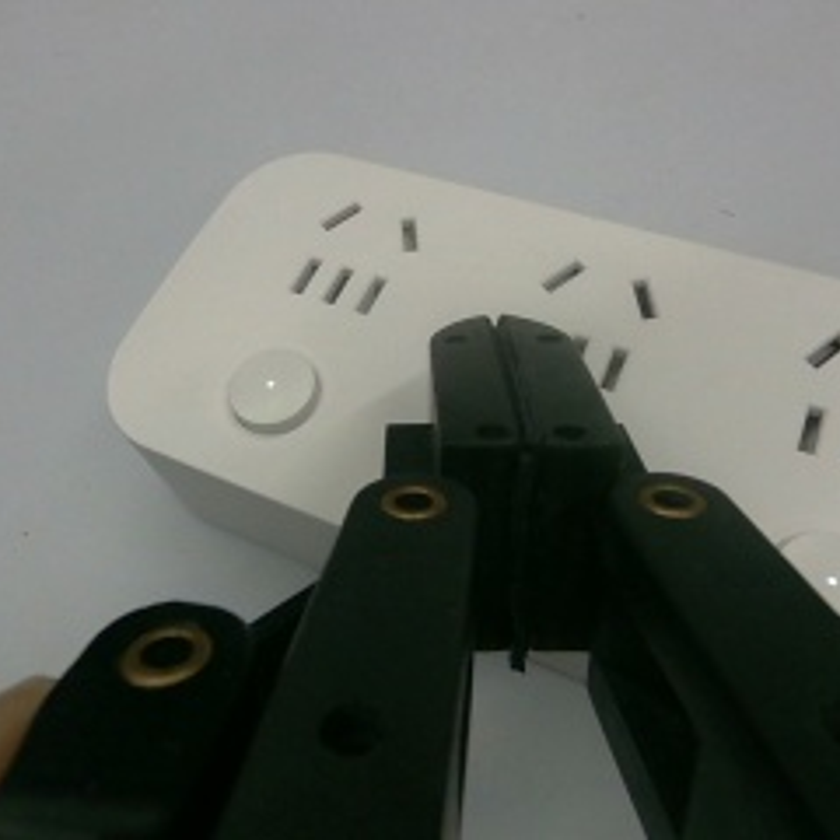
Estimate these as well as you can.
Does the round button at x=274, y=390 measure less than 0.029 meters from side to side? yes
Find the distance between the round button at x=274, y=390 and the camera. about 0.124 meters
